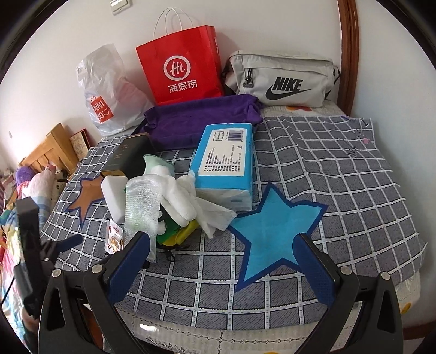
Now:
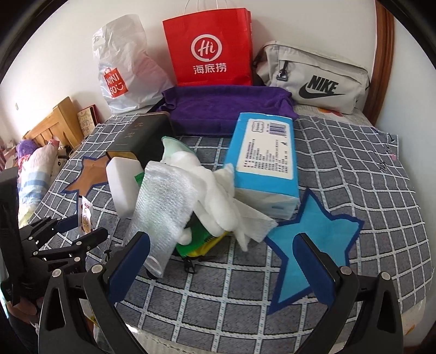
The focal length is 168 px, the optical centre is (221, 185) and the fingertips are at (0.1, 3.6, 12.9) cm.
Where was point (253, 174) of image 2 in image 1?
[210, 176]
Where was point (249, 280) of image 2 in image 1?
[218, 263]
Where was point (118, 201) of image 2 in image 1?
[113, 211]
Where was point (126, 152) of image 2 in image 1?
[116, 171]
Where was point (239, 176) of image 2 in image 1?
[200, 179]
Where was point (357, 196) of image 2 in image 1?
[319, 183]
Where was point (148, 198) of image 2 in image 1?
[132, 204]
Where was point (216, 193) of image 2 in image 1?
[177, 193]
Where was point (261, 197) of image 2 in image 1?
[219, 194]
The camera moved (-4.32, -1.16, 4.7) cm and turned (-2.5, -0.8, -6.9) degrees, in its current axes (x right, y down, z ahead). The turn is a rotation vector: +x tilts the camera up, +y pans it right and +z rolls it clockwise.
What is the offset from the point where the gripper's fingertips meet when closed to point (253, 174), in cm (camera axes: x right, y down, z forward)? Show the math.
Same point in image 1: (210, 176)
Lens distortion: small
With the camera's turn undone = (210, 176) rotated by (2.5, 0.8, 6.9) degrees = (214, 168)
Disparity in x = 214 - 253 = -39 px
Pixels from centre = 214 - 221 = -7 px
Depth = (focal length * move right - pixels from centre * move ahead) / disparity = (168 * (-4.32) - (-7) * 4.7) / (-39) = (-725.76 - (-32.9)) / (-39) = -692.86 / (-39) = 17.8 cm
Right of the camera = (x - centre x) * depth / focal length = (253 - 221) * 17.8 / 168 = 3.4 cm
Down from the camera = (y - centre y) * depth / focal length = (174 - 185) * 17.8 / 168 = -1.2 cm
From the fingertips = (right, down, depth) - fingertips = (3.4, -1.2, 17.8) - (0.1, 3.6, 12.9) = (3.3, -4.8, 4.9) cm
Between the fingers? no
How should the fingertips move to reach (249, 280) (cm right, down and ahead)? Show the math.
Same point in image 1: (218, 263)
Lens distortion: too large to triangulate
Depth by eye ~ 16.0 cm
Right of the camera ~ 3.0 cm
Down from the camera ~ 10.3 cm
From the fingertips = (right, down, depth) - fingertips = (3.0, 10.3, 16.0) - (0.1, 3.6, 12.9) = (2.9, 6.7, 3.1) cm
Between the fingers? no
